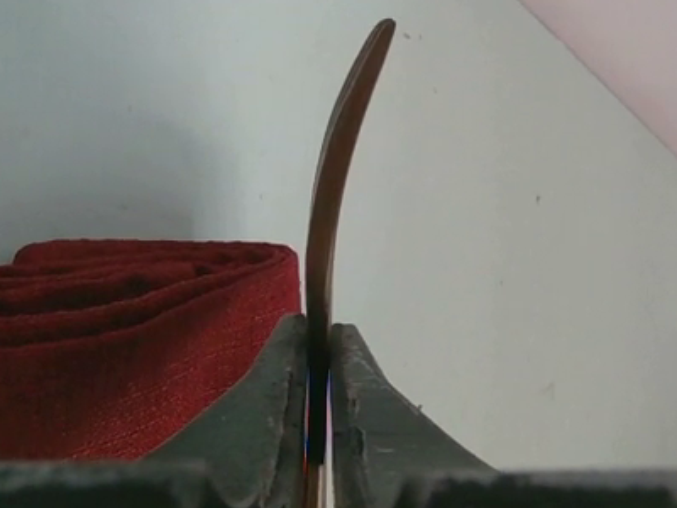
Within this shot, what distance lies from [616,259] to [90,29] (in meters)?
0.338

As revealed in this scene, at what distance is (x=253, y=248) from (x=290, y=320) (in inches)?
1.51

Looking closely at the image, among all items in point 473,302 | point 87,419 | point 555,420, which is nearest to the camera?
point 87,419

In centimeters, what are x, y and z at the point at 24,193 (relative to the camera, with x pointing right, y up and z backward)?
(-6.8, 1.3, -15.5)

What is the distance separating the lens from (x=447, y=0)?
28.8 centimetres

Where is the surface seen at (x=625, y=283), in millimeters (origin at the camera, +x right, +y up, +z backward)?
(170, -17, -432)

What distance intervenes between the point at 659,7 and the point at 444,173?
151mm

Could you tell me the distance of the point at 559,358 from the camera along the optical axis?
0.358 m

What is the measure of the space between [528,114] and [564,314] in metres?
0.101

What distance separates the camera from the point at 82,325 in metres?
0.131

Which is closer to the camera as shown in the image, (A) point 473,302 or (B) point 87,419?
(B) point 87,419

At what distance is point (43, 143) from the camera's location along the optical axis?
159 mm

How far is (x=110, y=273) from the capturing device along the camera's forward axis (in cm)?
15.2

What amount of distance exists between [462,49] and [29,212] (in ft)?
0.649

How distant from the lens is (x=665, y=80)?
415 mm

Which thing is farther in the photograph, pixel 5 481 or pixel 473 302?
pixel 473 302

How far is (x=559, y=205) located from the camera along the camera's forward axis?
14.30 inches

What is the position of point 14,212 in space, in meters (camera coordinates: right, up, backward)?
(-0.069, 0.009, -0.154)

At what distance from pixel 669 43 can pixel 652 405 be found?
0.224m

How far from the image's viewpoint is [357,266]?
241 millimetres

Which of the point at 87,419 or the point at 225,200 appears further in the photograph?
the point at 225,200

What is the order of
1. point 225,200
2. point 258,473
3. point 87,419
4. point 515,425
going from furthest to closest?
point 515,425, point 225,200, point 87,419, point 258,473

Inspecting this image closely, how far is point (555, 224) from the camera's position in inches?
14.19
